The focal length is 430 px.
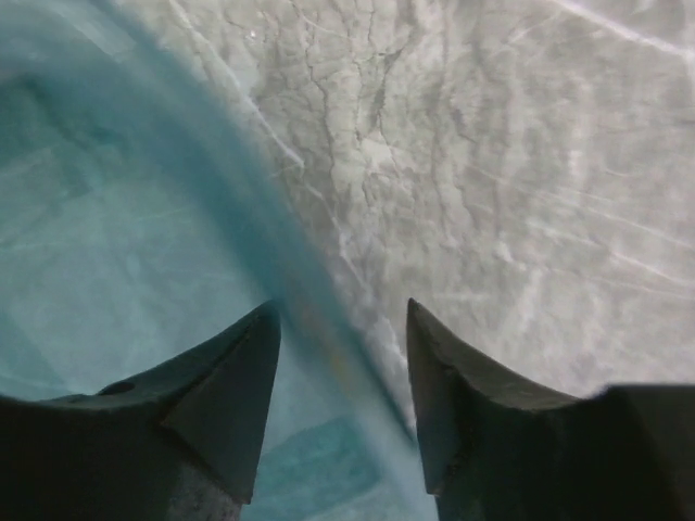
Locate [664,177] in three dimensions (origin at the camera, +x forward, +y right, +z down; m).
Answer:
(0.186, 0.136, -0.036)

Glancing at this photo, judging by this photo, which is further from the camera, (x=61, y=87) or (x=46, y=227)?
(x=46, y=227)

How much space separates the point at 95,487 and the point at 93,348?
17.2 centimetres

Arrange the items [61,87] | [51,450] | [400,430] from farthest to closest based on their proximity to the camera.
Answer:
[400,430]
[61,87]
[51,450]

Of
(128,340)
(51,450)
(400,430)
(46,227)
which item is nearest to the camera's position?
(51,450)

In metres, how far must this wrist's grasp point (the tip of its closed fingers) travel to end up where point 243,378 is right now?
0.054

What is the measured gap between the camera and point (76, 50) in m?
0.134

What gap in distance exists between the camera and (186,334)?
19.9cm

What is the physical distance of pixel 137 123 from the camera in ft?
0.483

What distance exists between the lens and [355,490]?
11.27 inches

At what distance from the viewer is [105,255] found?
172mm

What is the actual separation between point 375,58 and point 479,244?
9.2cm

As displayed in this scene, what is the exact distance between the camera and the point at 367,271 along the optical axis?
7.59 inches

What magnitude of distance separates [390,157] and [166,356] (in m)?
0.141

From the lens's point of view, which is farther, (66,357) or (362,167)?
(66,357)

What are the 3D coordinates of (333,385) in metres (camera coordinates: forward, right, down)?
(0.229, -0.012, 0.069)

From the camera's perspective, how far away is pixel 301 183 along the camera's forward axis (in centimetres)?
16.7

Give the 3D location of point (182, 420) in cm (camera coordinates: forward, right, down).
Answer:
(6.7, -2.7, 2.6)

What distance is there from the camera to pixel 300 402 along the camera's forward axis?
23.3cm

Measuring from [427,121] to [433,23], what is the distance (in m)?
0.033

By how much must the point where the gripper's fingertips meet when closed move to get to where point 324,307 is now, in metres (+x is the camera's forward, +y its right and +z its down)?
(0.051, -0.010, 0.005)

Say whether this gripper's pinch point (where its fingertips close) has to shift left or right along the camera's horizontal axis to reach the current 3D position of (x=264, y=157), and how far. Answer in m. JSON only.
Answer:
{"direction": "left", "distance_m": 0.029}

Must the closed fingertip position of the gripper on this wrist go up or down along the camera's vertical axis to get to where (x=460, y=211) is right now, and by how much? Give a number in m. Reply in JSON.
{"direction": "up", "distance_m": 0.039}

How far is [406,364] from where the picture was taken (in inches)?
8.96

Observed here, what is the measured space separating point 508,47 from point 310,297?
128 mm

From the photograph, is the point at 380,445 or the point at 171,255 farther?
the point at 380,445

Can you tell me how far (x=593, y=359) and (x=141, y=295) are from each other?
0.243 meters
